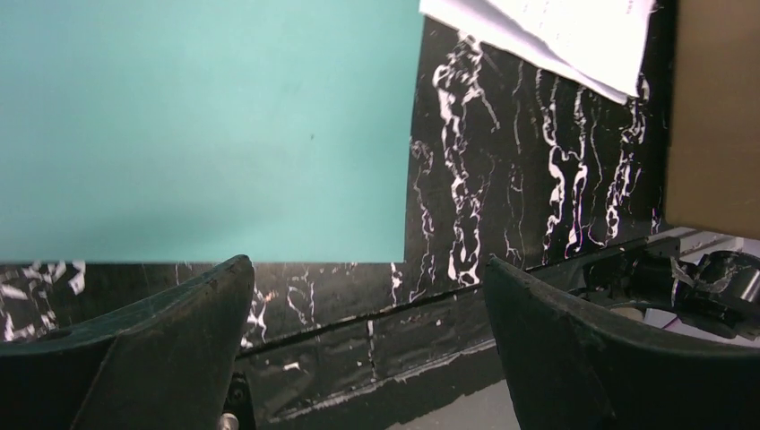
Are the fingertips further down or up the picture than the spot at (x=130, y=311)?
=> up
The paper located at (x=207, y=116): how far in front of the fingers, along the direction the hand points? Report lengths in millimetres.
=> 146 mm
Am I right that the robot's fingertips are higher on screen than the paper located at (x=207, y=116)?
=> no
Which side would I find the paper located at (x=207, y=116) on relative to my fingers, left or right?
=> left
